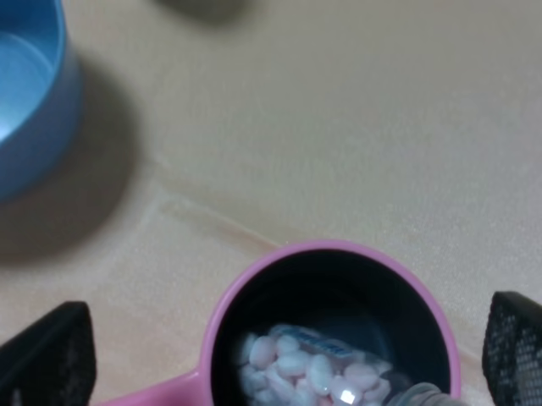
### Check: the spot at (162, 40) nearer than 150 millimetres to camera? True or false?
false

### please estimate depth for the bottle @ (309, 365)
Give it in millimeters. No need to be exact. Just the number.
169

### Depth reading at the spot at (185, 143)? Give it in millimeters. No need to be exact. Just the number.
242

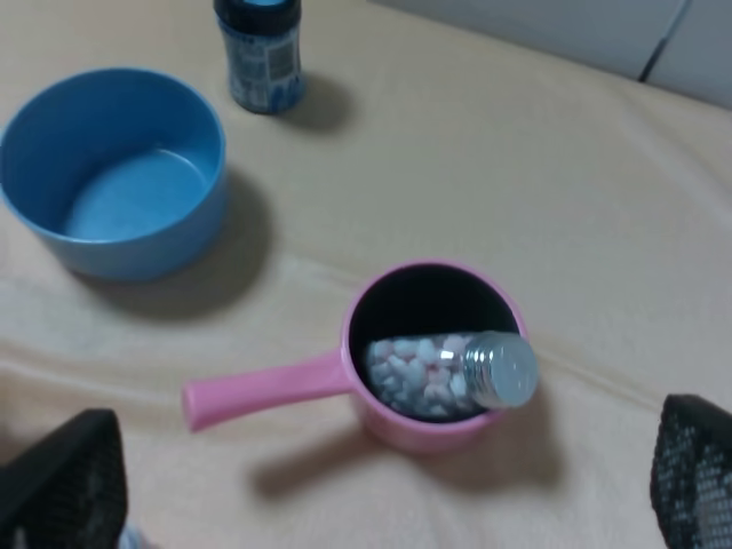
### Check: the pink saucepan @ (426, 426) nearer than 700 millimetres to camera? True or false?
true

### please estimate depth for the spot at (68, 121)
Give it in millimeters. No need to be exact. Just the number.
393

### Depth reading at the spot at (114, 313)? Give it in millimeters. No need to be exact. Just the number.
375

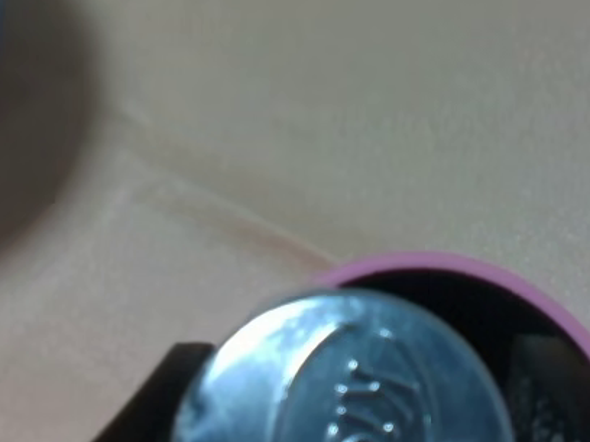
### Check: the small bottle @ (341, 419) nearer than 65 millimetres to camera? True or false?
false

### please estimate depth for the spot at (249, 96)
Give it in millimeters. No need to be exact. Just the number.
242

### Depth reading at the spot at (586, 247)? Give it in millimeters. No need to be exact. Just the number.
240

